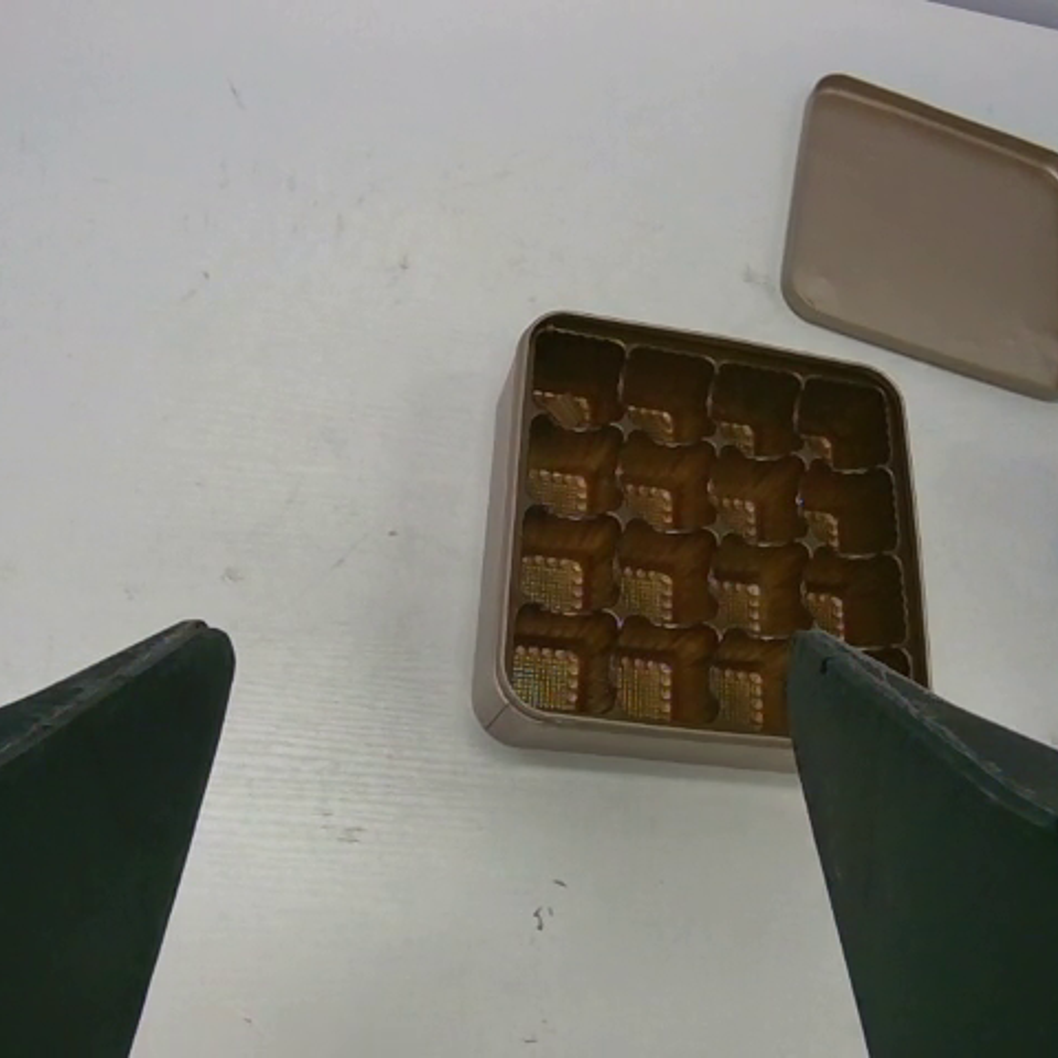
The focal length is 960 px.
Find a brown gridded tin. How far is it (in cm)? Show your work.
Position in the image: (706, 505)
Endpoints: (491, 524), (917, 565)
Size in the image = sqrt((917 - 491)**2 + (565 - 524)**2) = 428 px
True size ~ 18.9 cm
Depth = focal length * true size / size in the image = 960 * 18.9 / 428 = 42.4 cm
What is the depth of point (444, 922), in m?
0.377
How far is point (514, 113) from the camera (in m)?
0.534
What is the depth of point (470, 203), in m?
0.506
